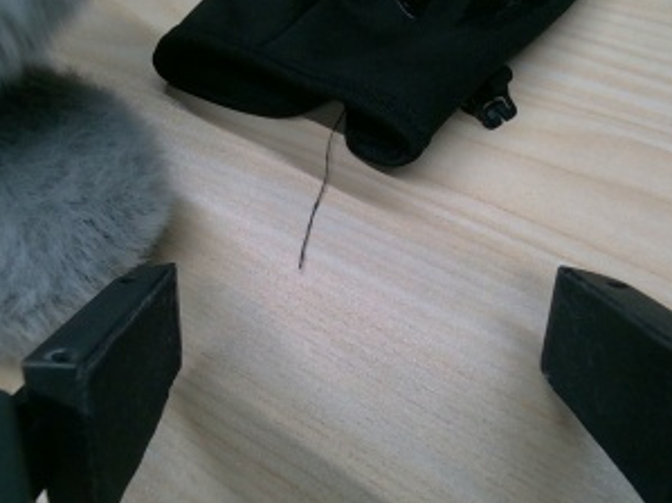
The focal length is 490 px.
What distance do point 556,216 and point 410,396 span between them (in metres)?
0.061

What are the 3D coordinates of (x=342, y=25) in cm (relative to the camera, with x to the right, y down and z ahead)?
(0.2, -6.6, 14.2)

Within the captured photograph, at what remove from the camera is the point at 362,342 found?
0.110 metres

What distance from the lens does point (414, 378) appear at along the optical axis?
10.6cm

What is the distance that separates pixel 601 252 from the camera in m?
0.121

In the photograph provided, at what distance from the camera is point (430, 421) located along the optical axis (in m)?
0.101

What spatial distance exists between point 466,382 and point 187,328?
63 mm

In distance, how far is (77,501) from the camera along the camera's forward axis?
60 mm

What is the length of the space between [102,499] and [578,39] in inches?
6.99

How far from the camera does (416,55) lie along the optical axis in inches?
5.11

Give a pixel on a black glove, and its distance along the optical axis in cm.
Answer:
(367, 43), 13.8 cm

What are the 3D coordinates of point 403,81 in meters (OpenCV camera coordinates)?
(0.016, -0.042, 0.121)

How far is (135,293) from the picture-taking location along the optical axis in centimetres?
7.3

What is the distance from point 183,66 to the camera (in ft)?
0.475

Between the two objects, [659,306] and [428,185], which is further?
[428,185]

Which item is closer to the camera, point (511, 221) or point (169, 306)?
point (169, 306)

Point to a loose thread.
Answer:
[322, 189]

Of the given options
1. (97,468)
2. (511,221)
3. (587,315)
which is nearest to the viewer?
(97,468)

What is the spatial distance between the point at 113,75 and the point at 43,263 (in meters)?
0.085
